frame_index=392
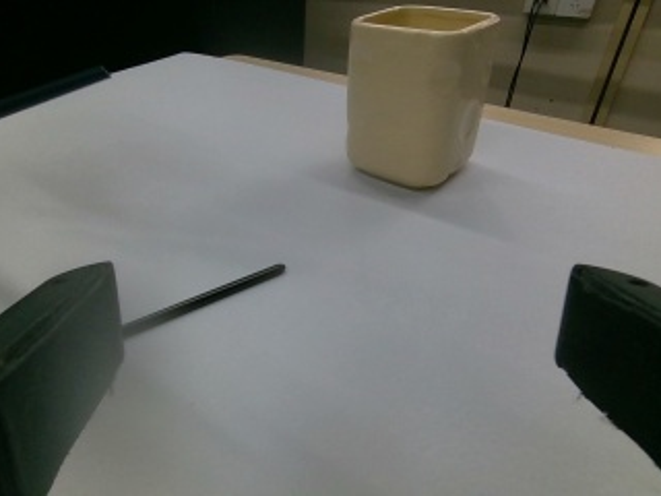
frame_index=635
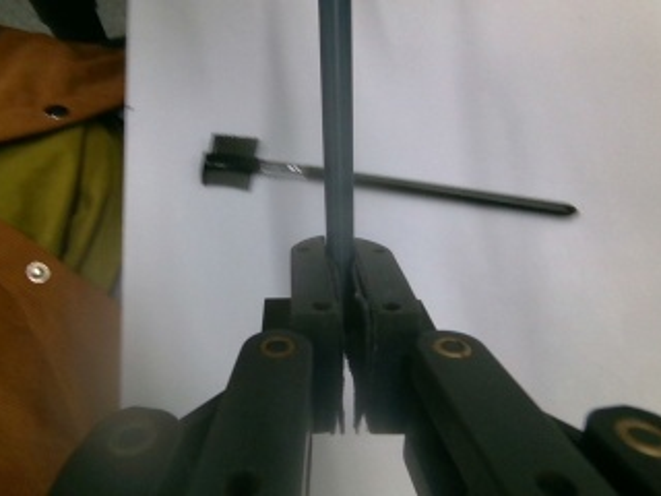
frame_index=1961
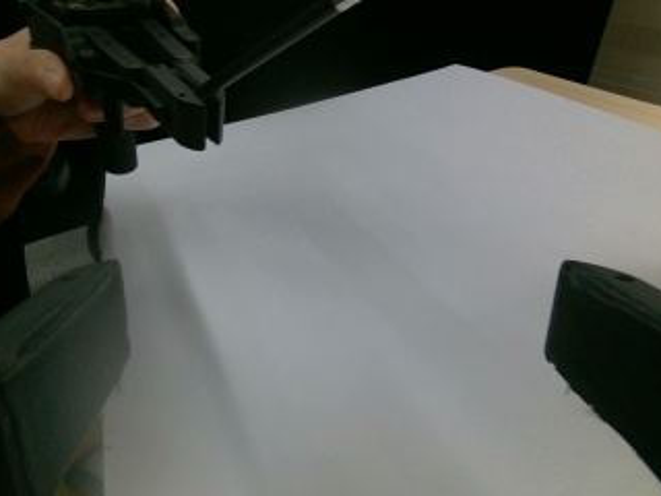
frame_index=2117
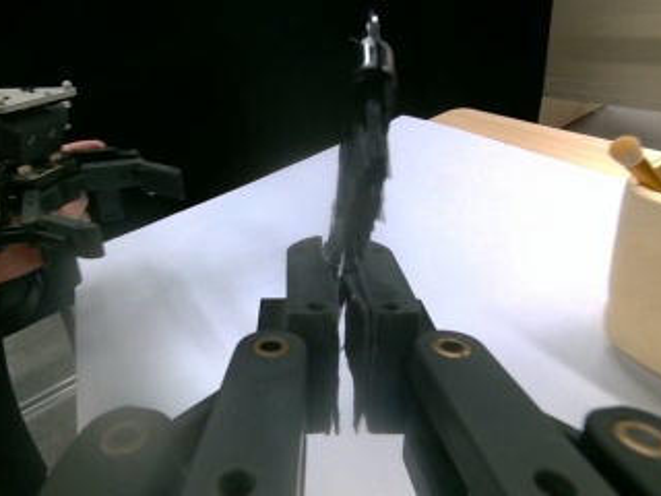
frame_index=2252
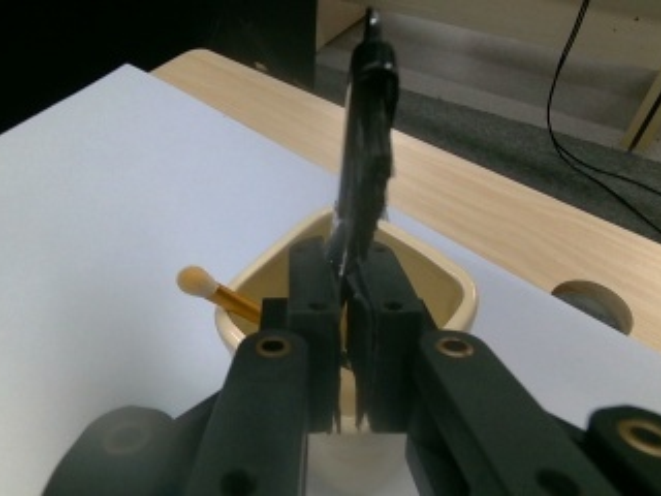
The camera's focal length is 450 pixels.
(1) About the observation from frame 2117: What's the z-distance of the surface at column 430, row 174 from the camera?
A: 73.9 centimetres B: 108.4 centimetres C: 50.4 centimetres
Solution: C
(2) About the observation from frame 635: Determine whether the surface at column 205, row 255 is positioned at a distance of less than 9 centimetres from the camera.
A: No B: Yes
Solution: A
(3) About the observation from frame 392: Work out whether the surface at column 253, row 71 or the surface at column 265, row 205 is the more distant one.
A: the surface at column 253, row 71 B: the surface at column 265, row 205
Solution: A
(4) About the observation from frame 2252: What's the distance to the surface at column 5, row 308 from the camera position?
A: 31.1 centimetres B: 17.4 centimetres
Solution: A
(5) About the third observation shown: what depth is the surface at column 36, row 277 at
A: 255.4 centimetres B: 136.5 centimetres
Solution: B
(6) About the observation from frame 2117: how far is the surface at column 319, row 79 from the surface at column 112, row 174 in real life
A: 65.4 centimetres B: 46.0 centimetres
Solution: A
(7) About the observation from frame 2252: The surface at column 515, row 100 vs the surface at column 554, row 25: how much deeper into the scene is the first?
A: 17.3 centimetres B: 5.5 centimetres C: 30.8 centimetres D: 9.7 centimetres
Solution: C
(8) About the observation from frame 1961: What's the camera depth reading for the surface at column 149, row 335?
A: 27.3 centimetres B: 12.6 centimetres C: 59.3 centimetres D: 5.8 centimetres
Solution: A
